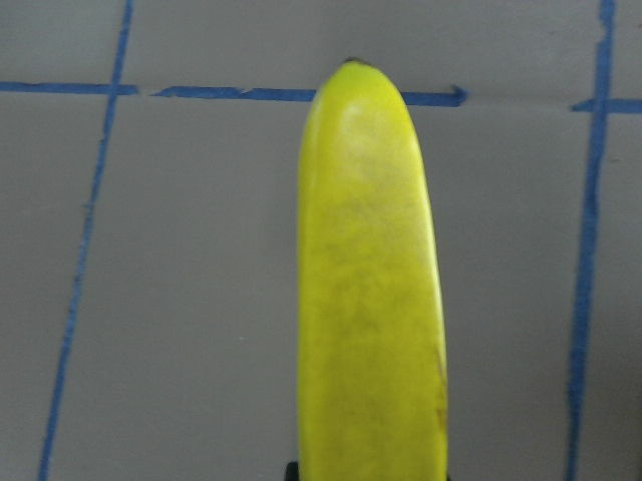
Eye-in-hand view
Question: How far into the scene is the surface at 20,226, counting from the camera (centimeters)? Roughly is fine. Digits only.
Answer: 44

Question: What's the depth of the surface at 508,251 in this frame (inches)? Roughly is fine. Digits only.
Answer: 12

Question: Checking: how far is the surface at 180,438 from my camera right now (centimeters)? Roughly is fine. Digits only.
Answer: 37

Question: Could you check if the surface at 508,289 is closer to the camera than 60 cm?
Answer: Yes

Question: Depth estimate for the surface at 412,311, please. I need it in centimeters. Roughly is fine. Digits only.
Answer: 11

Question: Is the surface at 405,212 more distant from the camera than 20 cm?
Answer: No

